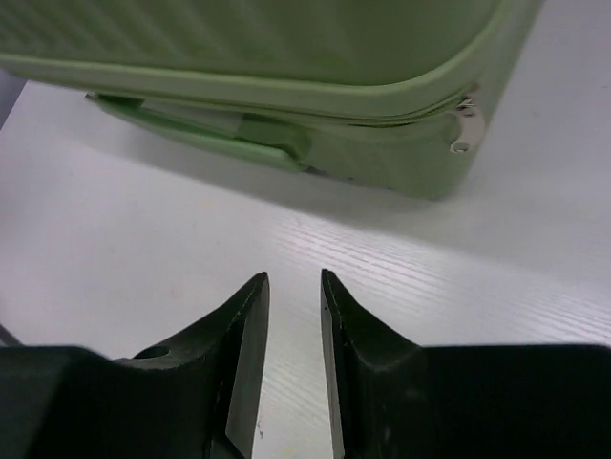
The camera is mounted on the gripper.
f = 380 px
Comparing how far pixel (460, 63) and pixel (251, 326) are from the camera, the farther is pixel (460, 63).
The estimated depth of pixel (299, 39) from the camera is 13.6 cm.
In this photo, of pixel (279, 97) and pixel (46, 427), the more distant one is pixel (279, 97).
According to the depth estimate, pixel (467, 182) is 26.4 cm from the camera.
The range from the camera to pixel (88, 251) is 40.0 cm.
